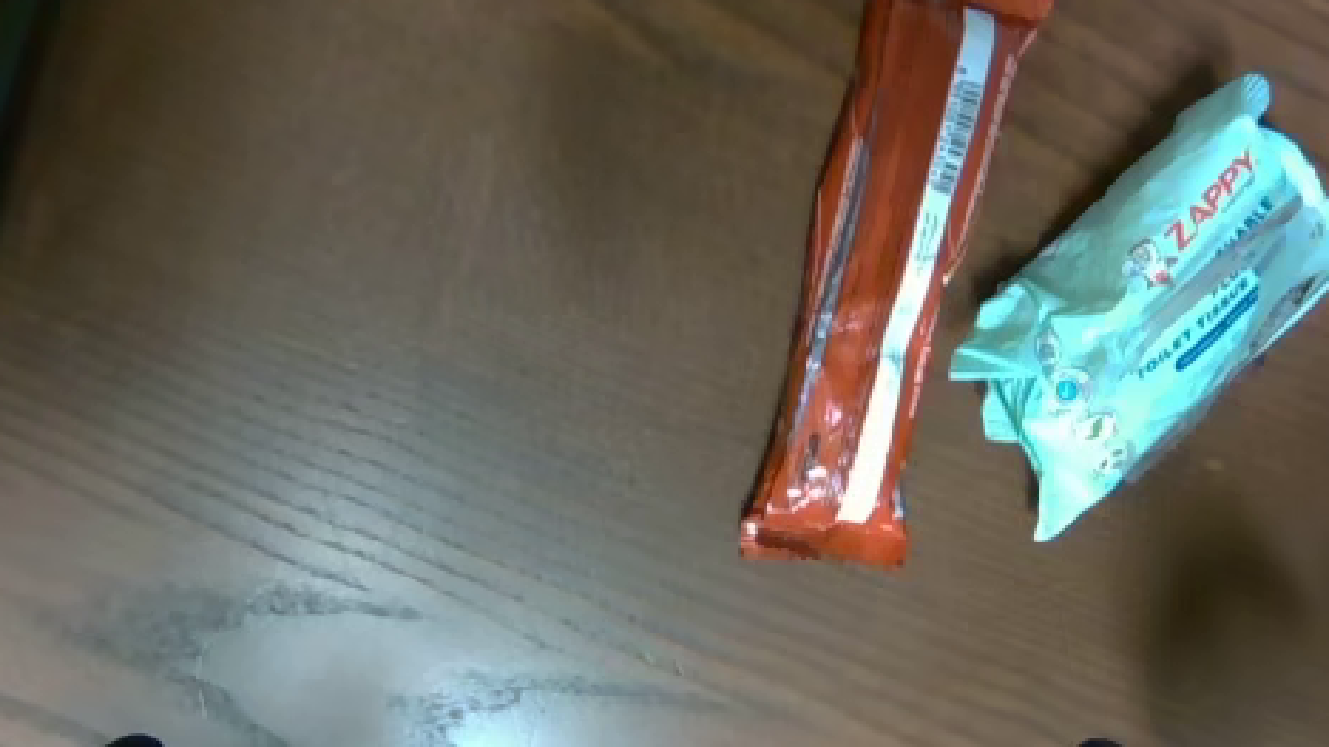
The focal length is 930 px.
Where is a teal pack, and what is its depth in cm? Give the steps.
Pixel: (1208, 251)
Edges: (1072, 227), (1223, 386)
Apparent size = sqrt((1223 - 1072)^2 + (386 - 227)^2) = 219 px
True size ≈ 6.1 cm
Depth = focal length * true size / apparent size = 930 * 6.1 / 219 = 25.9 cm
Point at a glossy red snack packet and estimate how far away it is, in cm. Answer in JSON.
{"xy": [955, 12], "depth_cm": 25.3}
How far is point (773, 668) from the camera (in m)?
0.304
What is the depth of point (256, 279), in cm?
26.9
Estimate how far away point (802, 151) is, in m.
0.274
